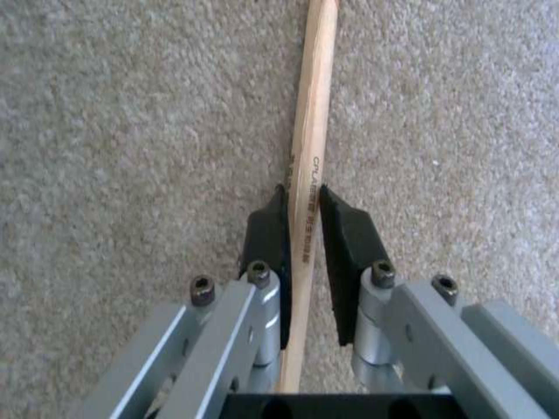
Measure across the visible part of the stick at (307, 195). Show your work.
True size ~ 1.3 cm
Opposite edges: (288, 194), (318, 197)
Size in pixels = sqrt((318 - 288)**2 + (197 - 194)**2) = 30 px
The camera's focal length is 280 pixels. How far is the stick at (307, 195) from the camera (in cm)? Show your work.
Depth = focal length * true size / size in pixels = 280 * 1.3 / 30 = 12.1 cm
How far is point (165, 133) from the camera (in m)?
0.119
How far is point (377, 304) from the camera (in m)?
0.080
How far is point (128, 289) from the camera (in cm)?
11.1
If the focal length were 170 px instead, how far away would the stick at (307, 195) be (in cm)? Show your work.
Depth = focal length * true size / size in pixels = 170 * 1.3 / 30 = 7.4 cm
